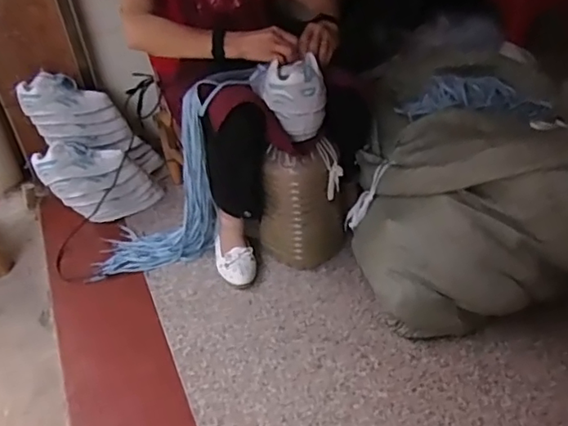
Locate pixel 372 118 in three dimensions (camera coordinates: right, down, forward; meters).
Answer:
(0.220, -0.227, 1.358)

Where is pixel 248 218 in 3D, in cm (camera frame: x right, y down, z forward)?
(-7.6, 1.7, 133.9)

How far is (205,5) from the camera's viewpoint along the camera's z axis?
4.495ft

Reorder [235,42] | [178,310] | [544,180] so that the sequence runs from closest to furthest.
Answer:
[544,180] → [235,42] → [178,310]

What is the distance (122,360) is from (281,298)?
14.61 inches

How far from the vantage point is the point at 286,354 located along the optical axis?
1185 millimetres

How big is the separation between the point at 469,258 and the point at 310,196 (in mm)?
403

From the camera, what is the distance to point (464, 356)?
1.12 meters

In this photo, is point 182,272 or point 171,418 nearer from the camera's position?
point 171,418

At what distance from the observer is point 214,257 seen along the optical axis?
1.44 metres

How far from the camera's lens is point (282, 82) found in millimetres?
1146

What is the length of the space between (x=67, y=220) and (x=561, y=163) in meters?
1.26

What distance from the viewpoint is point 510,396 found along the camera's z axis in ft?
3.40

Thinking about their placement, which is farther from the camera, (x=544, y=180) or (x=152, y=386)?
(x=152, y=386)

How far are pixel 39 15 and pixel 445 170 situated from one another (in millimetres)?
1148

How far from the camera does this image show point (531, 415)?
39.09 inches

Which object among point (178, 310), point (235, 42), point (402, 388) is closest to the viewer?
point (402, 388)

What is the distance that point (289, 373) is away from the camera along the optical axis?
114.5 cm

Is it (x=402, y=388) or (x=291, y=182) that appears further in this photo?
(x=291, y=182)

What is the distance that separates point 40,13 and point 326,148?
85.9 centimetres

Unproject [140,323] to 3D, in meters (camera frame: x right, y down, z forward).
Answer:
(-0.317, 0.253, 1.291)

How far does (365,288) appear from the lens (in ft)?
4.31

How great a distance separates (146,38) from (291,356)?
28.00 inches
